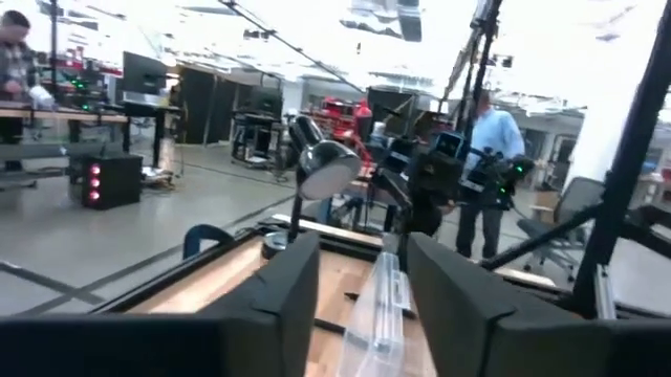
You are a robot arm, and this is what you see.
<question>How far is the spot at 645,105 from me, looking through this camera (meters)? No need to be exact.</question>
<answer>0.59 m</answer>
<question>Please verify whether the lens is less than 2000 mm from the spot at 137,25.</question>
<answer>nope</answer>
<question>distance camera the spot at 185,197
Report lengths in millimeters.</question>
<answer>3994 mm</answer>
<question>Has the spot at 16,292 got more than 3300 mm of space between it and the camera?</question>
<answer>nope</answer>
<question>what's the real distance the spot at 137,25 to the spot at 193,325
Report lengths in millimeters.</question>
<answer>5272 mm</answer>
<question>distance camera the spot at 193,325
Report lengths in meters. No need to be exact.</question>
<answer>0.04 m</answer>
